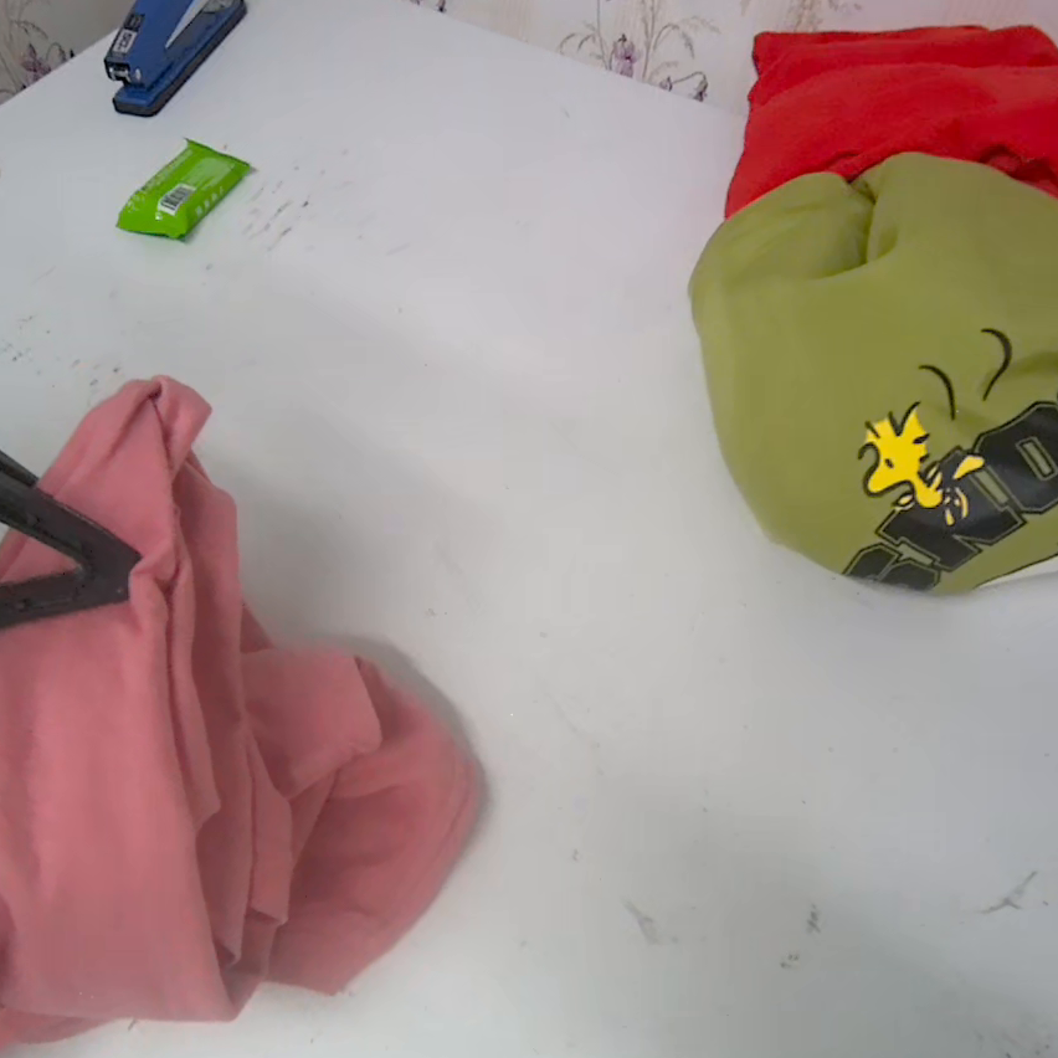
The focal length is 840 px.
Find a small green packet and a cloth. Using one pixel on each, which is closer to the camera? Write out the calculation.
Small green packet: pixel (203, 174), depth: about 55.7 cm
Cloth: pixel (169, 811), depth: about 24.2 cm
Depths: 24.2 < 55.7
Answer: cloth
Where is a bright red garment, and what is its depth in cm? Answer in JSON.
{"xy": [972, 87], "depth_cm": 38.3}
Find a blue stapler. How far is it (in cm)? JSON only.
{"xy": [185, 9], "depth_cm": 62.6}
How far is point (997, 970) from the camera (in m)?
0.30
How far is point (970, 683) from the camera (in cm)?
35.9
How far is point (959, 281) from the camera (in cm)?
30.8
